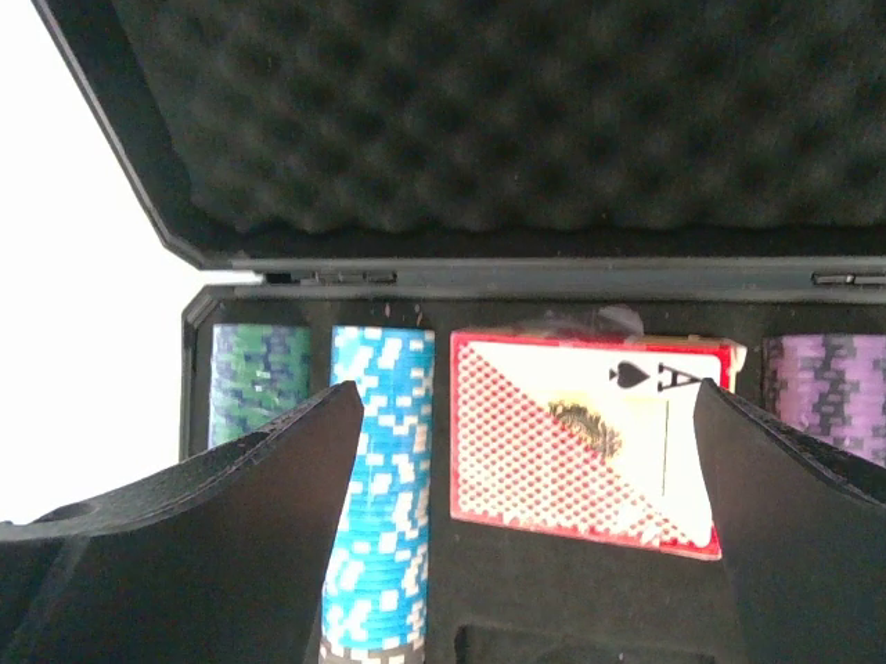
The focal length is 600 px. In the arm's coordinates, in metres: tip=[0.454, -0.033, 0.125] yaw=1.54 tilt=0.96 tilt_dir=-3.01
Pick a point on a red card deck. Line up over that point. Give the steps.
Red card deck: at (576, 466)
Where the gripper would land: (560, 390)
Gap right in the image ≈ 0.006 m
Gap up in the image ≈ -0.025 m
Image right, in the arm's axes = (cos(yaw), sin(yaw)) = (cos(1.54), sin(1.54)) = (0.031, 1.000)
Image up, in the arm's axes = (-sin(yaw), cos(yaw)) = (-1.000, 0.031)
Move = gap right × image right + gap up × image up = 0.006 × (0.031, 1.000) + (-0.025) × (-1.000, 0.031) = (0.025, 0.005) m
New position = tip + move = (0.454, -0.033) + (0.025, 0.005) = (0.479, -0.028) m
Distance to move = √(0.025² + 0.005²) = 0.025 m
Lined up to begin with (within 0.02 m)? 0.025 ≥ 0.02, so no
